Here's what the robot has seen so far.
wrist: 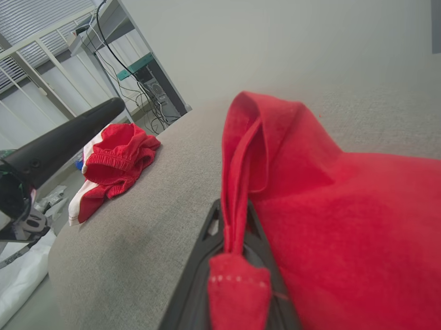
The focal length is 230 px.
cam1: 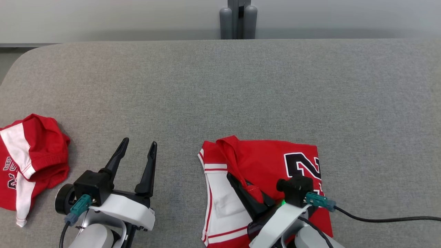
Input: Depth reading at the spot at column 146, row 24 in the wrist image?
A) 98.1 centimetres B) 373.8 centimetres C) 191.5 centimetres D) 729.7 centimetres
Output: A
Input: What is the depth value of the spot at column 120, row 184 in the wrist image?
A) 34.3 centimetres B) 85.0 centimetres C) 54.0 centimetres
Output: A
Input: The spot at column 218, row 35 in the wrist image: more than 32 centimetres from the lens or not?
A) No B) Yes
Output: B
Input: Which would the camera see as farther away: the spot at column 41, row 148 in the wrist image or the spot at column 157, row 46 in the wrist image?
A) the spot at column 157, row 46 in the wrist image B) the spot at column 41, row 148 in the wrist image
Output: A
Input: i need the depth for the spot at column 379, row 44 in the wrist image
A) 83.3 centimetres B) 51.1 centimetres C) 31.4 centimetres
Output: B
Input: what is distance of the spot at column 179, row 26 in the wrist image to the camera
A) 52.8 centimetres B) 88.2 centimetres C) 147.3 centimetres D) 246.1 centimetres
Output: B
